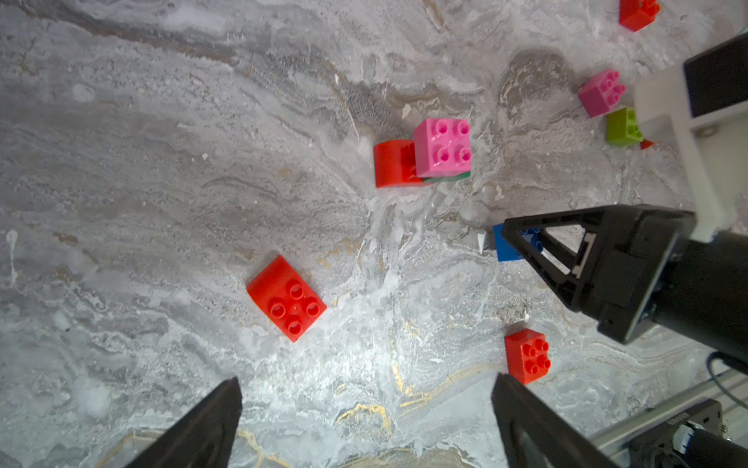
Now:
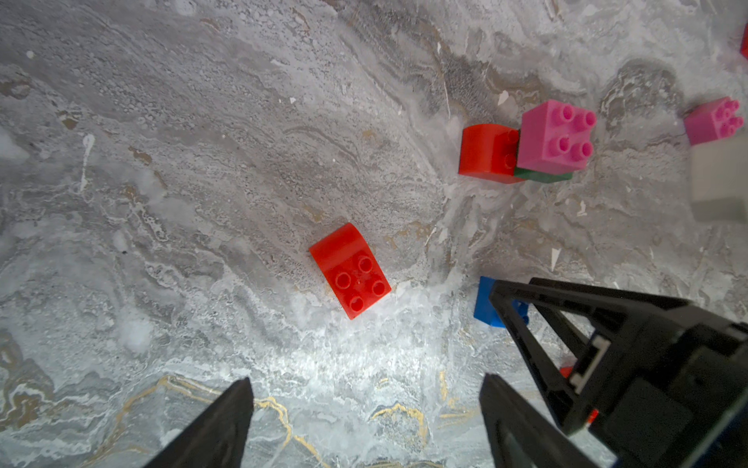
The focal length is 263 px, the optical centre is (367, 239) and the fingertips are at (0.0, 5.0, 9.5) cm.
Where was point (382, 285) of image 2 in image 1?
[316, 306]
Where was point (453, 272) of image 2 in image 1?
[388, 276]
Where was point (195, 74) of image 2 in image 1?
[105, 153]
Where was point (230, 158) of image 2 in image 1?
[154, 222]
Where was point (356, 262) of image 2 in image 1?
[288, 290]
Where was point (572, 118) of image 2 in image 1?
[448, 130]
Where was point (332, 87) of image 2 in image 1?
[241, 137]
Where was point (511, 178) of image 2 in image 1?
[423, 183]
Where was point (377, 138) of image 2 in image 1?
[293, 172]
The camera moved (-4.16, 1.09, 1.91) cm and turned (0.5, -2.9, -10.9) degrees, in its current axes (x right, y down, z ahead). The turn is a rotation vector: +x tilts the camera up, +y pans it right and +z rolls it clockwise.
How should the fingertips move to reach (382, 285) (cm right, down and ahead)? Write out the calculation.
Same point in image 1: (316, 306)
Lens distortion: small
Without the rotation = (316, 306) rotated by (-0.5, 2.9, 10.9) degrees = (318, 298)
Parallax in x = 318 - 382 = -64 px
Pixels from centre = 318 - 367 = -49 px
Depth = (focal length * move right - pixels from centre * move ahead) / parallax = (263 * (-4.16) - (-49) * 1.91) / (-64) = (-1094.08 - (-93.59)) / (-64) = -1000.49 / (-64) = 15.6 cm
Right of the camera = (x - centre x) * depth / focal length = (382 - 367) * 15.6 / 263 = 0.9 cm
Down from the camera = (y - centre y) * depth / focal length = (285 - 239) * 15.6 / 263 = 2.7 cm
From the fingertips = (right, down, depth) - fingertips = (0.9, 2.7, 15.6) - (0.0, 5.0, 9.5) = (0.9, -2.3, 6.1) cm
Would the fingertips close on that exact spot? no
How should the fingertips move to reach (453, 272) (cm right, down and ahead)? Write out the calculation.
Same point in image 1: (388, 276)
Lens distortion: small
Without the rotation = (388, 276) rotated by (-0.5, 2.9, 10.9) degrees = (394, 283)
Parallax in x = 394 - 453 = -59 px
Pixels from centre = 394 - 367 = 27 px
Depth = (focal length * move right - pixels from centre * move ahead) / parallax = (263 * (-4.16) - 27 * 1.91) / (-59) = (-1094.08 - 51.57) / (-59) = -1145.65 / (-59) = 19.4 cm
Right of the camera = (x - centre x) * depth / focal length = (453 - 367) * 19.4 / 263 = 6.3 cm
Down from the camera = (y - centre y) * depth / focal length = (272 - 239) * 19.4 / 263 = 2.4 cm
From the fingertips = (right, down, depth) - fingertips = (6.3, 2.4, 19.4) - (0.0, 5.0, 9.5) = (6.3, -2.6, 9.9) cm
Would the fingertips close on that exact spot? no
